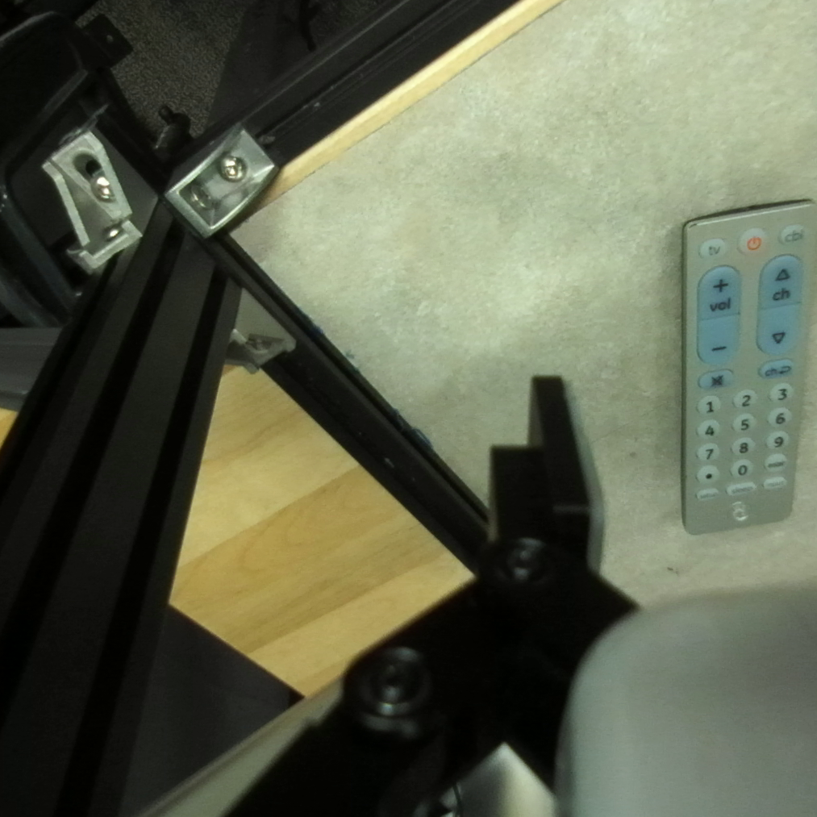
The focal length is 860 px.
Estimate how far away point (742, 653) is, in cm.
7.5
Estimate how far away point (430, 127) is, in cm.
28.9
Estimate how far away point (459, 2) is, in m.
0.269
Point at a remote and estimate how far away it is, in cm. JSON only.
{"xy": [747, 373], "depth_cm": 33.6}
